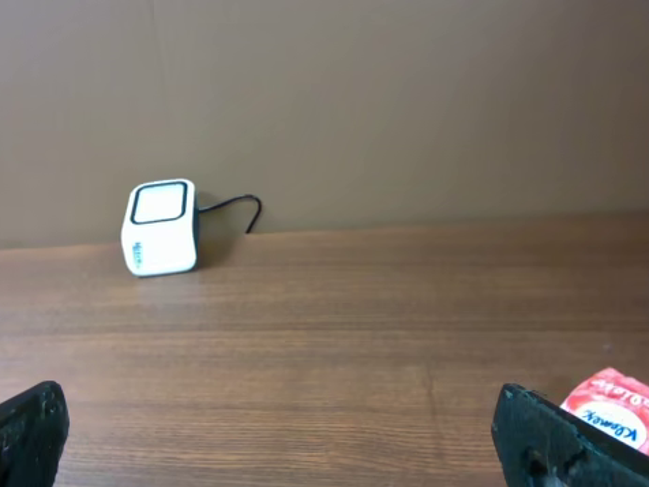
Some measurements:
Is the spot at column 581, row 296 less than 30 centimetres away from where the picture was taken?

No

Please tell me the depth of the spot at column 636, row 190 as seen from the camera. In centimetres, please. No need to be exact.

64

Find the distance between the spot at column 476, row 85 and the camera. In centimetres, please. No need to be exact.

57

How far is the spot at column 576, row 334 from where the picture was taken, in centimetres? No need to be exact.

40

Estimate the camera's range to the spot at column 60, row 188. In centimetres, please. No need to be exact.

63

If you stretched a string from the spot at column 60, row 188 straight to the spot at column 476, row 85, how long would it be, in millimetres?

601

